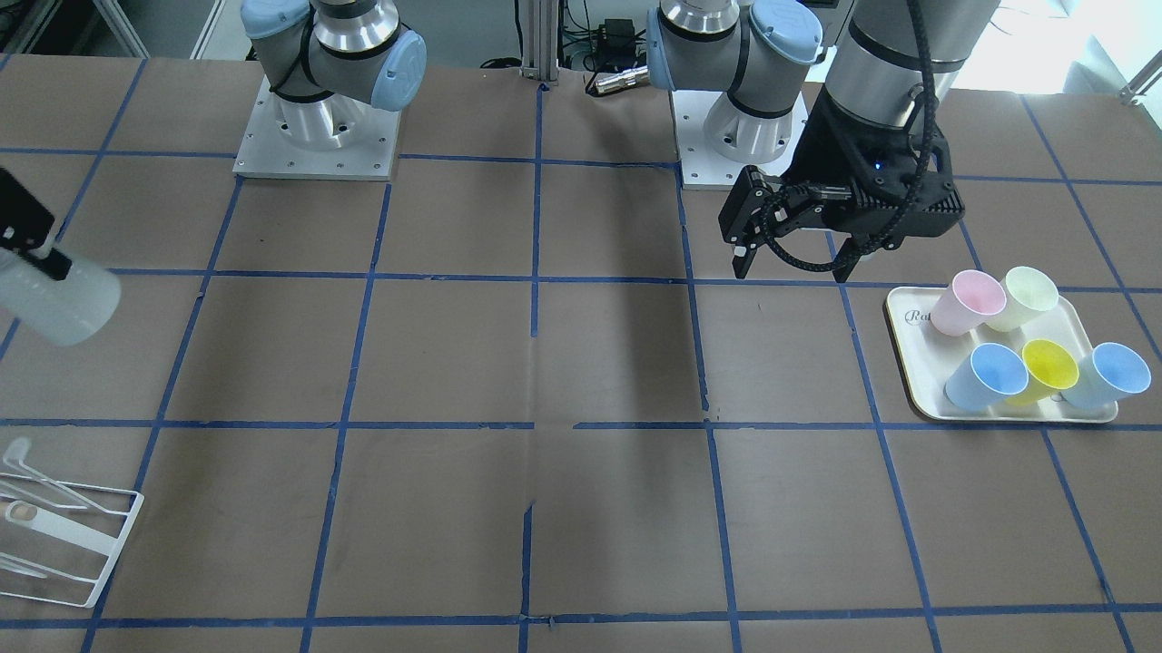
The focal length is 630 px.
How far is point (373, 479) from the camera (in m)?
0.804
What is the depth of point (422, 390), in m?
0.870
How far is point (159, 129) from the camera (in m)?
1.089
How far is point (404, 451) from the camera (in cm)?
82.7
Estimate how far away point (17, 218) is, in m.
0.456
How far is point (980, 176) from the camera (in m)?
1.127
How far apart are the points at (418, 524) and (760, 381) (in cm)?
49.9
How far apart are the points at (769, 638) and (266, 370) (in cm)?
73.4
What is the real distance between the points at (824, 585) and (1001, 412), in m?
0.373
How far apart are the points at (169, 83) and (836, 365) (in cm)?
124.5
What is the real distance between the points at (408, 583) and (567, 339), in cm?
38.1
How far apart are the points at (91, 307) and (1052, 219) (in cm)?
135.3
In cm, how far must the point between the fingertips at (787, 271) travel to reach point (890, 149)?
17.2
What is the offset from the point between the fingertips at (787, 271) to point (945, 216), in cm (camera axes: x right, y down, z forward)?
4.4, -1.9, -16.9
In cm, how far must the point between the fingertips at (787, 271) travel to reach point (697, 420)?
35.0
